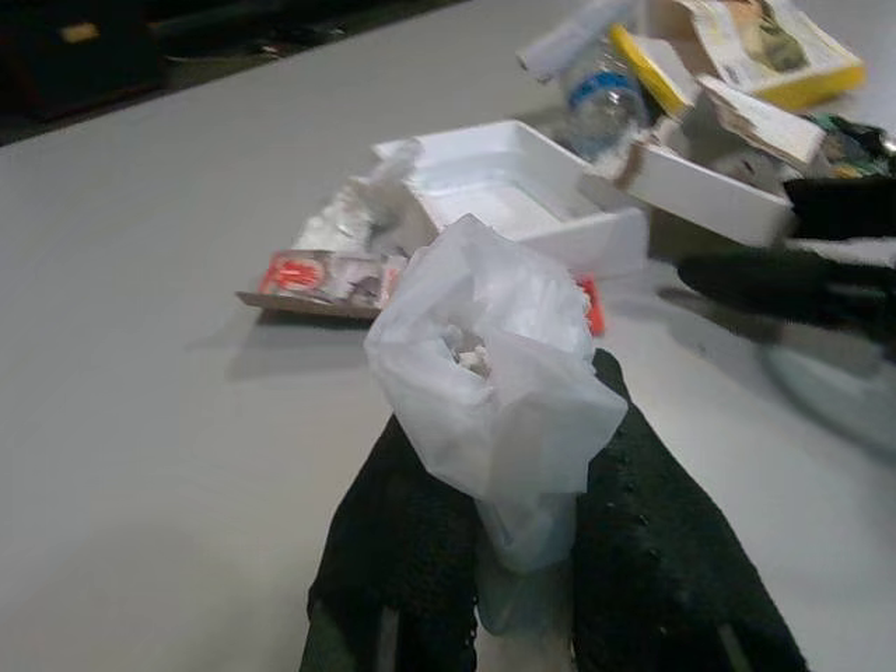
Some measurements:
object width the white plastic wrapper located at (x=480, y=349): 3.6 cm
